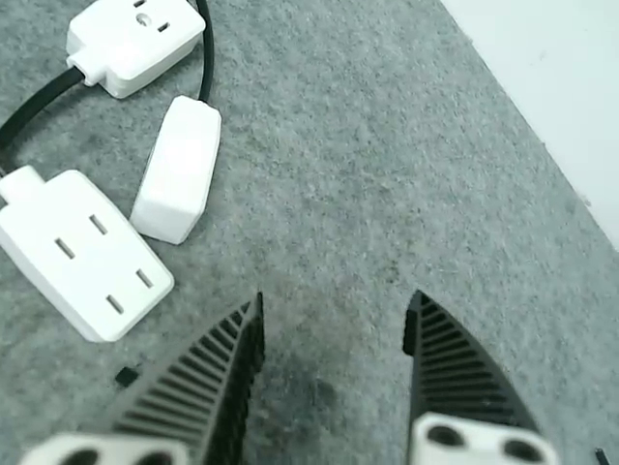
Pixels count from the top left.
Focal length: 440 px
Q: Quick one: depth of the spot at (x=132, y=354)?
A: 6.0 in
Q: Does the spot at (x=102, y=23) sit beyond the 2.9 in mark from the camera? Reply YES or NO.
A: YES
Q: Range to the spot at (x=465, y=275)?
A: 11.2 in
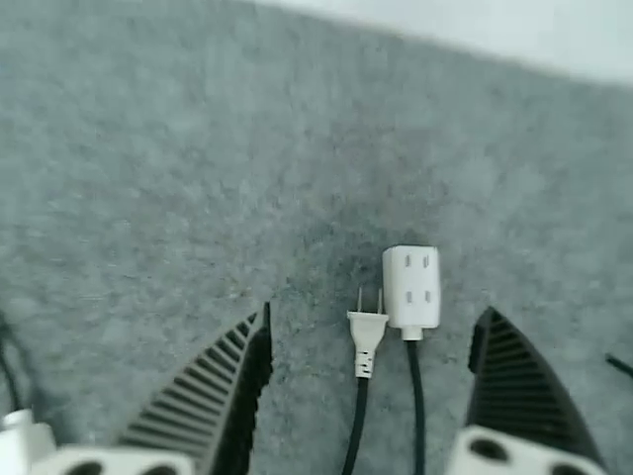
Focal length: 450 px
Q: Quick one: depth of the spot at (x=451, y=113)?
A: 13.5 in
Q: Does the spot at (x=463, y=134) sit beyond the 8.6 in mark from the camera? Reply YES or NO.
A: YES
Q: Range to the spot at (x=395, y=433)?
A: 10.4 in
